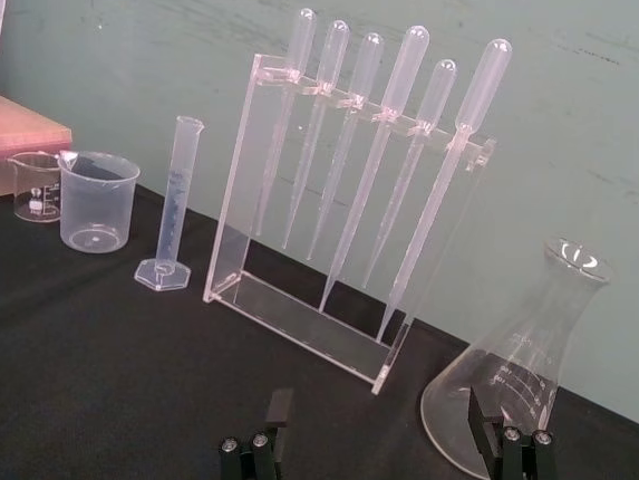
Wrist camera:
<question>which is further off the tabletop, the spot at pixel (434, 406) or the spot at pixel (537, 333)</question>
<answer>The spot at pixel (537, 333).</answer>
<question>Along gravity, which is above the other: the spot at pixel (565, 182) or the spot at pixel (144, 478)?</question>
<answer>The spot at pixel (565, 182).</answer>
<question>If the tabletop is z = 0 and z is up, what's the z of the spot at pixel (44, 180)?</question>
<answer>About 3.7 cm.</answer>
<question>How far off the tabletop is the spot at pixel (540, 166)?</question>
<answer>About 13.6 cm.</answer>
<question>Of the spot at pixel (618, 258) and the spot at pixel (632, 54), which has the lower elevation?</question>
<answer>The spot at pixel (618, 258).</answer>
